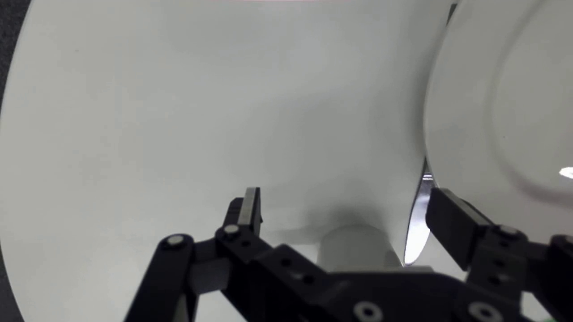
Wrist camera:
Input: Which one is closer up, the spot at column 511, row 28 or the knife near column 418, row 224?
Output: Closer: the spot at column 511, row 28
Input: Tell me how far into the scene the spot at column 504, row 56 sits, measured from the camera. In cm, please. Round it.
Output: About 18cm from the camera.
Input: Depth of the spot at column 22, row 270 minus depth of the spot at column 304, row 34 (cm)? Round it.
Output: Around 13cm deeper.
